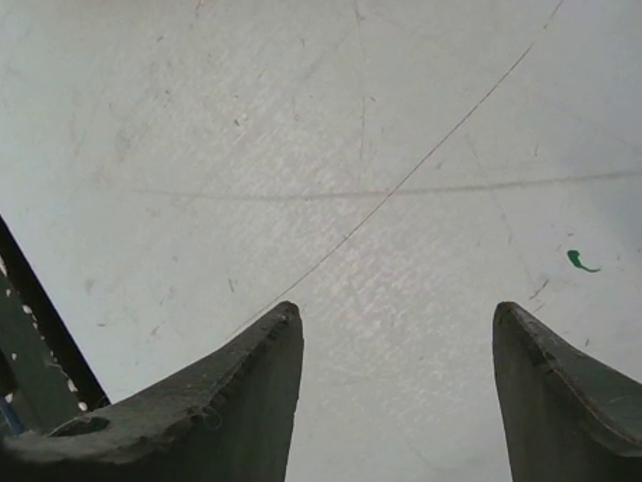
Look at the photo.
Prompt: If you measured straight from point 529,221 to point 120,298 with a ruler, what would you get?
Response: 221 mm

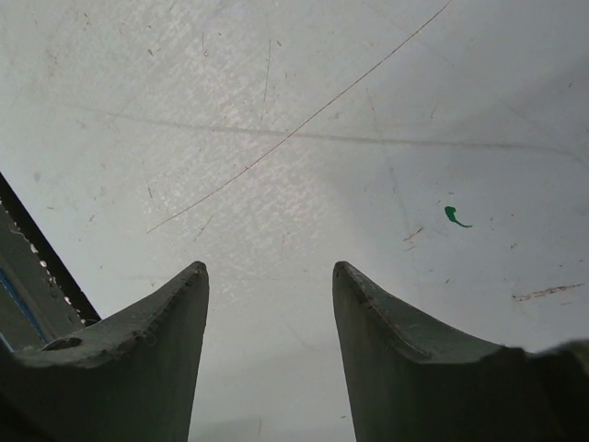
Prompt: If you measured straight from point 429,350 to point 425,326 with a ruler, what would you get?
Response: 18 mm

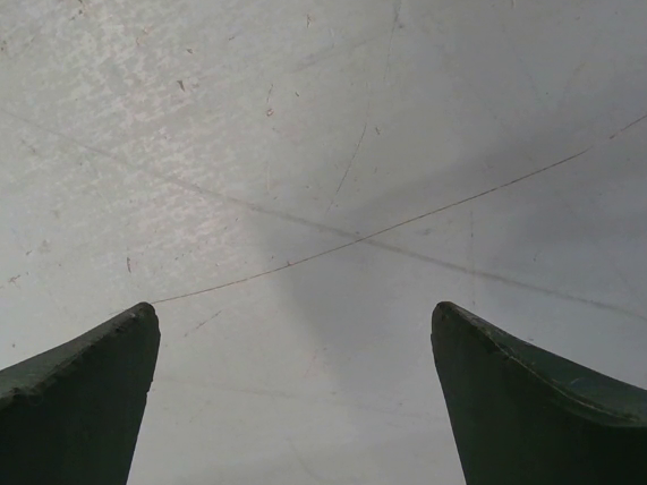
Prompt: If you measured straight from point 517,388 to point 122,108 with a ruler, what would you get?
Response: 157 mm

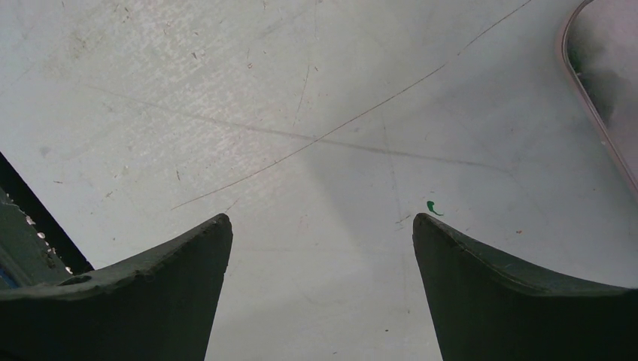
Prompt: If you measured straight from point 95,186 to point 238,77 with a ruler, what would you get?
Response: 134 mm

